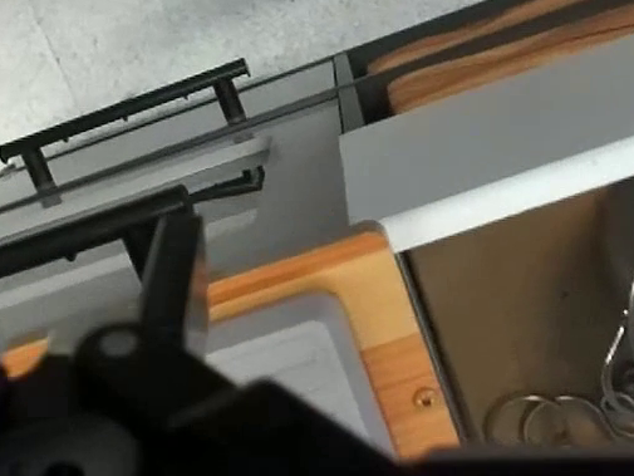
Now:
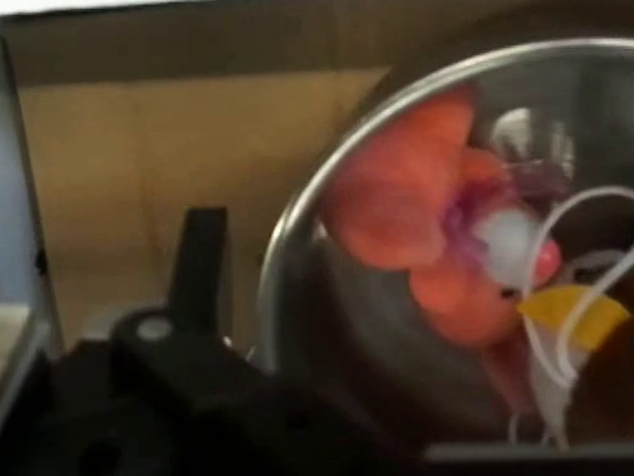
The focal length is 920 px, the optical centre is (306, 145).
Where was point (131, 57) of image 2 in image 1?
hidden
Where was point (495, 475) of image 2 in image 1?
on the gripper
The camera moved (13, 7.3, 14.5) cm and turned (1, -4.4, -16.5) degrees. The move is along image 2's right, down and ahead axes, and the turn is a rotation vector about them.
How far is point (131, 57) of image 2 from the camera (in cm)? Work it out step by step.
Match in image 1: hidden, so can't triangulate
Estimated depth: about 23.0 cm
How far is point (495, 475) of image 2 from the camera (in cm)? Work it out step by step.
Match in image 1: it moves with the camera, so can't triangulate
Estimated depth: about 8.9 cm
